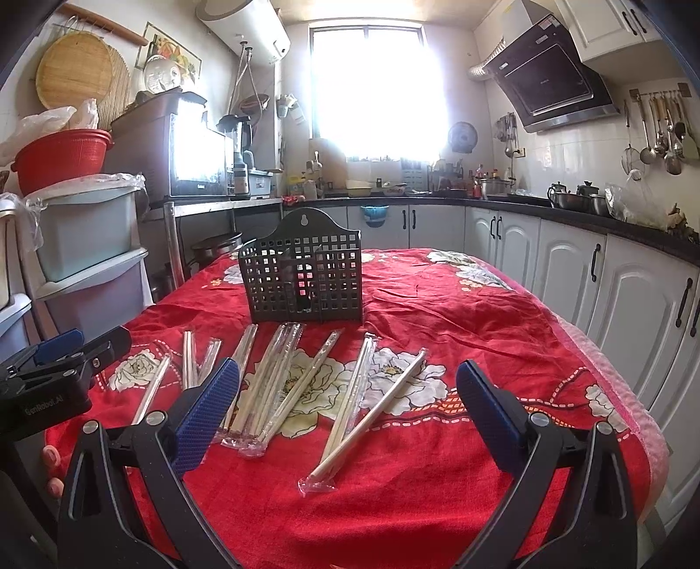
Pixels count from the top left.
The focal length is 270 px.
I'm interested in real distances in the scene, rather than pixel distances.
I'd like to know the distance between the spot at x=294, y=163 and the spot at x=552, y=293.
The distance is about 209.0 cm.
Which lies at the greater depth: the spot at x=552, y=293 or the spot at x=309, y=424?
the spot at x=552, y=293
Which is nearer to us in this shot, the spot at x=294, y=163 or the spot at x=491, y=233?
The spot at x=491, y=233 is the nearer one.
